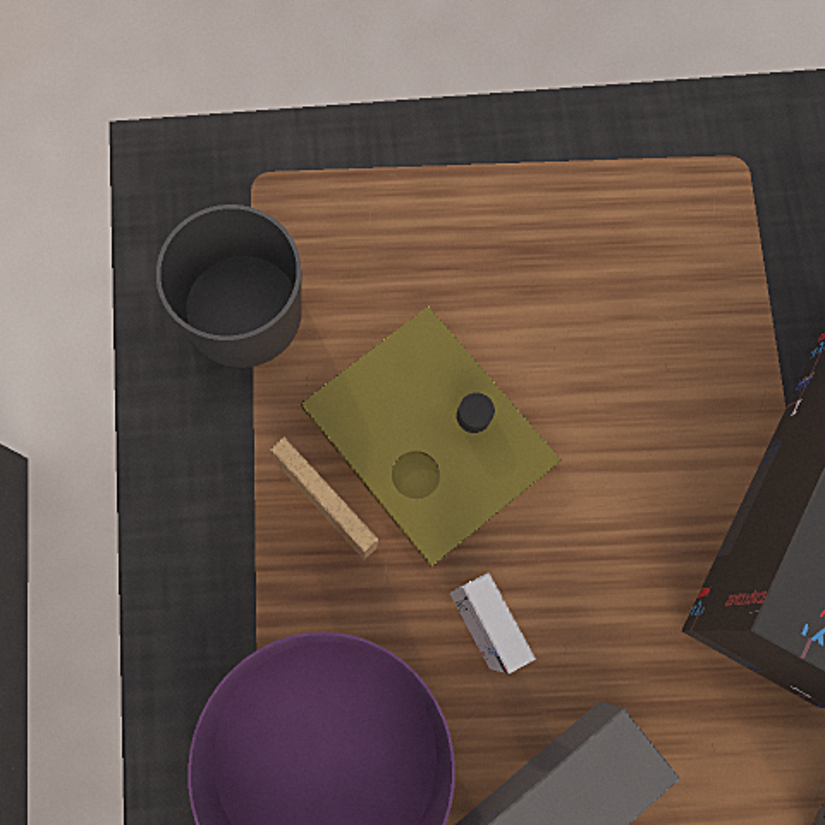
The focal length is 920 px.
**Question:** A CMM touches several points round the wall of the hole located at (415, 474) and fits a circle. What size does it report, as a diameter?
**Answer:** 2.3 centimetres

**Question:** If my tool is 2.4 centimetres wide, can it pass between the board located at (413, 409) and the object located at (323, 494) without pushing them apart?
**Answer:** no

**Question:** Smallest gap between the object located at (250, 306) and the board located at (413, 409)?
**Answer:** 2.8 centimetres

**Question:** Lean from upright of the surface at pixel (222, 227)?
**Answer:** 3°

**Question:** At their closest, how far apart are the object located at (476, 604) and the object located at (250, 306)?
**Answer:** 14.2 centimetres

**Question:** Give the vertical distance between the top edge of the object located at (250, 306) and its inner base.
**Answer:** 4.8 centimetres

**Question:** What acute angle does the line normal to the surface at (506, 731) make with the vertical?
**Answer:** 0°

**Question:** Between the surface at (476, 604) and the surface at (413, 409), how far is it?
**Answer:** 10.9 centimetres

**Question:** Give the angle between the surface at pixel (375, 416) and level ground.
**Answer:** 0°

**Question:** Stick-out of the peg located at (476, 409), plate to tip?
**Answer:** 1.3 centimetres

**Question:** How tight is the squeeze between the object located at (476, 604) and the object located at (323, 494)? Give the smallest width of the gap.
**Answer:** 4.1 centimetres

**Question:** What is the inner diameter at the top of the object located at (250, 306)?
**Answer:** 6.2 centimetres

